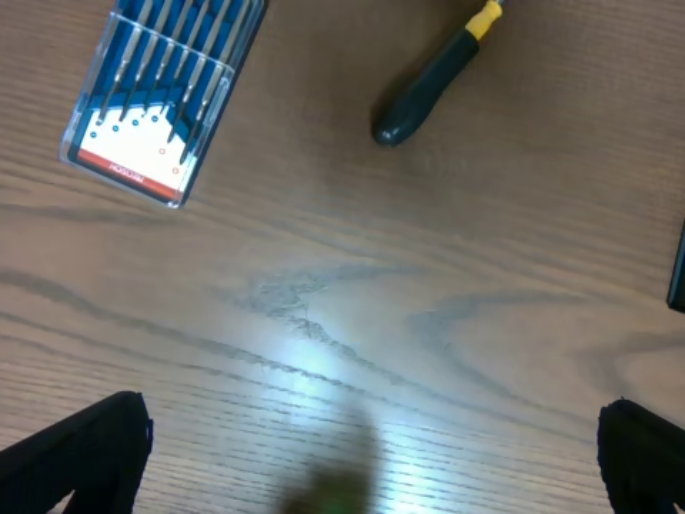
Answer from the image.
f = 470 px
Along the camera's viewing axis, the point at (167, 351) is 11.5 in out.
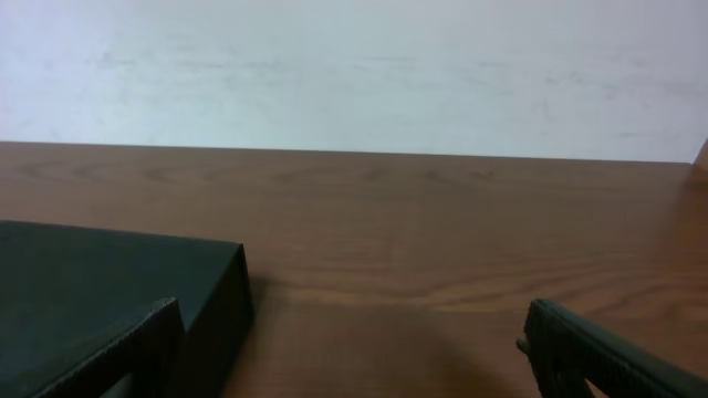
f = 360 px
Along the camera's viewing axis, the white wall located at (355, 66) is 20.7 in out.
